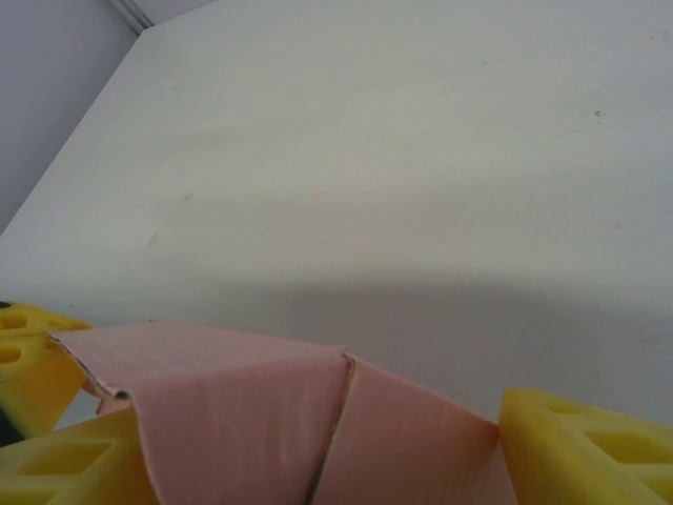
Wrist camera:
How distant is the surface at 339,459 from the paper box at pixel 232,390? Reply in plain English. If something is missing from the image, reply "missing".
The surface at 339,459 lies at a distance from the paper box at pixel 232,390 of about 2.5 cm.

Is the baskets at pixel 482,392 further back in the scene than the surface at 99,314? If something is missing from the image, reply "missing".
missing

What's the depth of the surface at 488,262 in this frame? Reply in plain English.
The z-distance from the camera to the surface at 488,262 is 22.4 cm.

